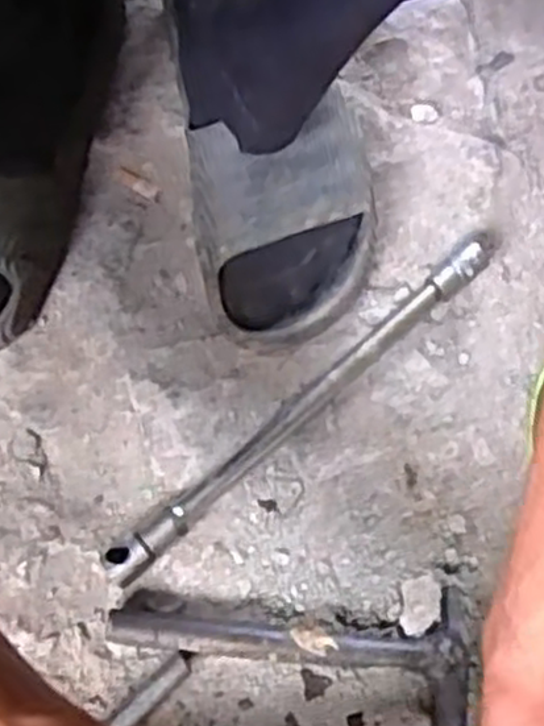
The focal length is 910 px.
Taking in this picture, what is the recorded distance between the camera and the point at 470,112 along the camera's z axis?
0.625 meters

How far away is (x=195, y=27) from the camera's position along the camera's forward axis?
47.5 cm

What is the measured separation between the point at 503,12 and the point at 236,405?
341 mm

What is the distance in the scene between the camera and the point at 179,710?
0.538 meters

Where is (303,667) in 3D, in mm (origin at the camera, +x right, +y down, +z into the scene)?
(18, 176, 545)

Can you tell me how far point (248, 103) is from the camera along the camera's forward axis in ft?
1.493

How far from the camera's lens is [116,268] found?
598mm

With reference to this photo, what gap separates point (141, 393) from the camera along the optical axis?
57.9cm

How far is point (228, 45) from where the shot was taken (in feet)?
1.426

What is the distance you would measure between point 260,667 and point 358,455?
13.6cm

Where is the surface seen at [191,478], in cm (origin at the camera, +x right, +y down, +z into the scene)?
(-4.9, 7.0, 56.5)

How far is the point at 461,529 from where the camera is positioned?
56.4 centimetres

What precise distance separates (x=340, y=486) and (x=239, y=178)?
0.196 meters

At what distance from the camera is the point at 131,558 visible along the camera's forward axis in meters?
0.535

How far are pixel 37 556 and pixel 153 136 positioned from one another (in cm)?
28.0

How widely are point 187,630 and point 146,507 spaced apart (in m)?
0.078

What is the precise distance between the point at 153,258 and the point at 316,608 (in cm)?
24.2

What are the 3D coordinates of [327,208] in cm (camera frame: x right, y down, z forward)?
(3.3, -9.3, 54.4)

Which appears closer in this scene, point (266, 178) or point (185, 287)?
point (266, 178)
